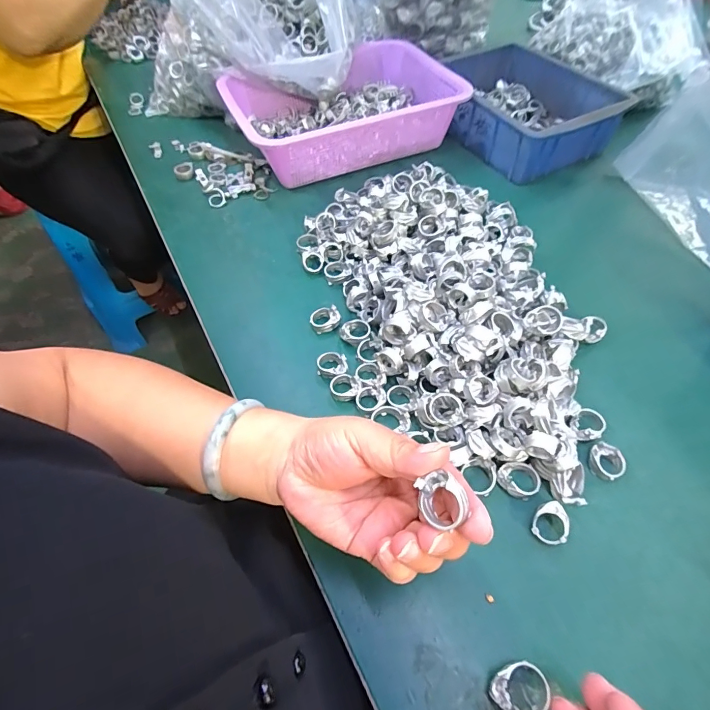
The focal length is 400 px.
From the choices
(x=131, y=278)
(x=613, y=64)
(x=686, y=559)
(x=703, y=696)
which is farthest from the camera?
(x=131, y=278)

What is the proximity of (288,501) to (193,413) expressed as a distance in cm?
9.4

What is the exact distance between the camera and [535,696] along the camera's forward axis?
0.237m

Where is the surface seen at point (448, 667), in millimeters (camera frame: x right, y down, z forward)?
(57, 192, 247)

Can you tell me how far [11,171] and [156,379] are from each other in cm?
78.6

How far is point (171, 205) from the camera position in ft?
1.715

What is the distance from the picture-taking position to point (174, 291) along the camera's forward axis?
3.785ft

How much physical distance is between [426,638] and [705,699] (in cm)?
15.9

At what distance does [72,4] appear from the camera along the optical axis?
2.107ft

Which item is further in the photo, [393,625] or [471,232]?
[471,232]

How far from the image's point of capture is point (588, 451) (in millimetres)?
320

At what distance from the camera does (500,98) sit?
23.70 inches

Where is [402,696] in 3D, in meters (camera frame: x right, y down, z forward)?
(0.028, 0.204, 0.240)

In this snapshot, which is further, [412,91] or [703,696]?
[412,91]

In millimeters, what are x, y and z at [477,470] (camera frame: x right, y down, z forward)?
(96, 91, 315)

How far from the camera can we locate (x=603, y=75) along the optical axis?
568 millimetres

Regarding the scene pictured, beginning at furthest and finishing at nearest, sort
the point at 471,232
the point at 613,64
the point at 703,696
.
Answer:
the point at 613,64
the point at 471,232
the point at 703,696

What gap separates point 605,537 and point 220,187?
0.558 m

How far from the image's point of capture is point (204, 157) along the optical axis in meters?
0.581

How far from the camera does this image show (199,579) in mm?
189

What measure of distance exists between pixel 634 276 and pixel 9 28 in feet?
3.064

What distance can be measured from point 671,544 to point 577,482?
0.068m
